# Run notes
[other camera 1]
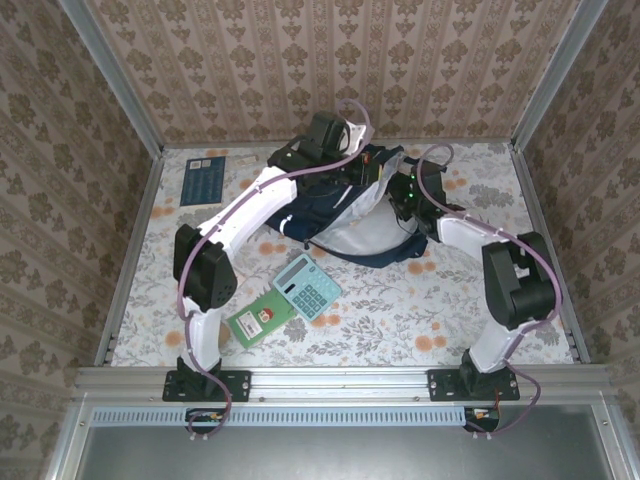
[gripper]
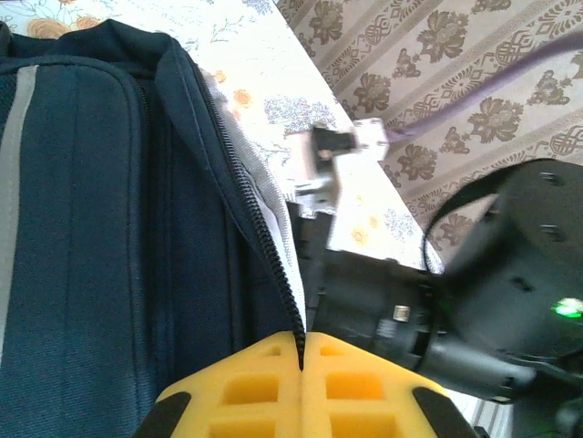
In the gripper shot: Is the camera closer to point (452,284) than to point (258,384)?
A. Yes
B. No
B.
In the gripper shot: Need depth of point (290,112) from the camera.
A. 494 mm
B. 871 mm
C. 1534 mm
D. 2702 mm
A.
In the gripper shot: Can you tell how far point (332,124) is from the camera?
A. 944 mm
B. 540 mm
B.
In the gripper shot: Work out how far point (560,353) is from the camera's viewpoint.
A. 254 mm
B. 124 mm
B.
